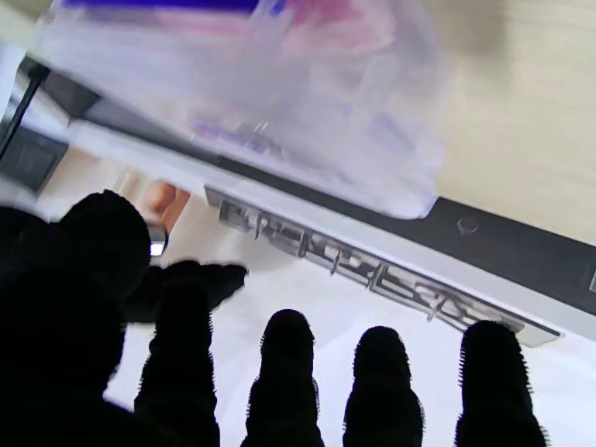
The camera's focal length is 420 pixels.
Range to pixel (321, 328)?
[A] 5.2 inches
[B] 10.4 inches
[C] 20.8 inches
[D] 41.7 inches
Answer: C
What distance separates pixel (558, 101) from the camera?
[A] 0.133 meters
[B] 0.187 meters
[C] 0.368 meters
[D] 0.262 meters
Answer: B
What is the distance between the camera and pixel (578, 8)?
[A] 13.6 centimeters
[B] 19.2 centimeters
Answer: A
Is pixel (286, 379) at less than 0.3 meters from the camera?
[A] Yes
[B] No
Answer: A
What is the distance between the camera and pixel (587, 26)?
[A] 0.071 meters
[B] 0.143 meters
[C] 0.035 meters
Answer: B
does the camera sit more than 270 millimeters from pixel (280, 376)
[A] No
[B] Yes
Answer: A
